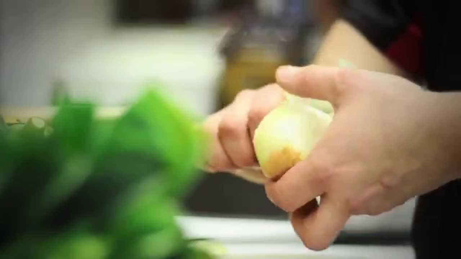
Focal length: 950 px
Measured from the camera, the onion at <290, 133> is 74.9 cm away.
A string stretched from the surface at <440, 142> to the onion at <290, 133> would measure 11.6 cm.
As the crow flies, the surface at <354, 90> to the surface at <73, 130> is 31.0 cm.
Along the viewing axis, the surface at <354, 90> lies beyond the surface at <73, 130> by 25.5 cm.
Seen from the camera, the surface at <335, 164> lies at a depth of 72.2 cm.
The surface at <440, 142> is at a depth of 72.7 cm.
